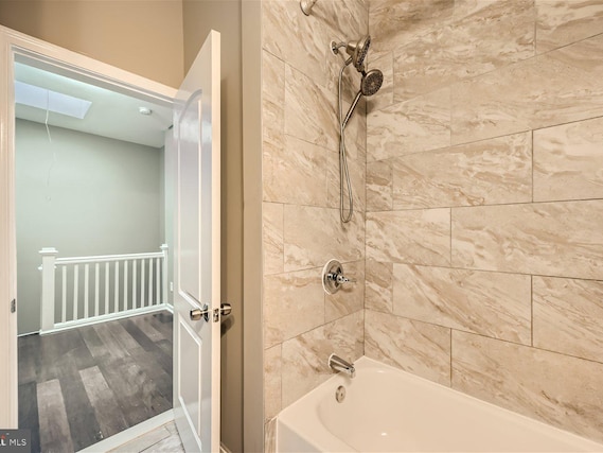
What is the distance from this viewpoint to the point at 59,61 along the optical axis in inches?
45.9

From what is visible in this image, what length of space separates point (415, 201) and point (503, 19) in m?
0.88

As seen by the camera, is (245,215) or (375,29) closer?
(245,215)

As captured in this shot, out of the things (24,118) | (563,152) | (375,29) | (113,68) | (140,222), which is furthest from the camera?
(140,222)

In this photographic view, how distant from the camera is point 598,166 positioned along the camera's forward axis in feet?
3.24

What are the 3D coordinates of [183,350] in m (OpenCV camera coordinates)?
(-0.66, 0.70, 1.43)

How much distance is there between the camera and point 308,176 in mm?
1235

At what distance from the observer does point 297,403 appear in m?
1.18

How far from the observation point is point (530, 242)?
111 centimetres

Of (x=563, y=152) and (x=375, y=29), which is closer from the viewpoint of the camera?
(x=563, y=152)

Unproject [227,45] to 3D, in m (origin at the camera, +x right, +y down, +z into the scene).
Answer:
(-0.36, -0.88, 1.23)

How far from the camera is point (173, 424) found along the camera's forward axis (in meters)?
1.70

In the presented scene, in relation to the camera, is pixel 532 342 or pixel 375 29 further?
pixel 375 29

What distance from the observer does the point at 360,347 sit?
161cm

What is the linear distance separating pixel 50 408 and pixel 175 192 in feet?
5.95

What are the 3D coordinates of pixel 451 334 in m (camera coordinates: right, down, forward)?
(0.76, 0.54, 1.31)

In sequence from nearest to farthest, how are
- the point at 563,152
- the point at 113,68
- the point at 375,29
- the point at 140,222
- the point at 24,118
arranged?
the point at 563,152
the point at 113,68
the point at 375,29
the point at 24,118
the point at 140,222

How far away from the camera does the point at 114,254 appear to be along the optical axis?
401 cm

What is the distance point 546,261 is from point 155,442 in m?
2.28

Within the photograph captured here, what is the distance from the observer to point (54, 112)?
3079 millimetres

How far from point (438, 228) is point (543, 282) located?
0.45m

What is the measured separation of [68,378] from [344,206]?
2.73m

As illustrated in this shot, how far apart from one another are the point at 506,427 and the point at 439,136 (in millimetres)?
1361
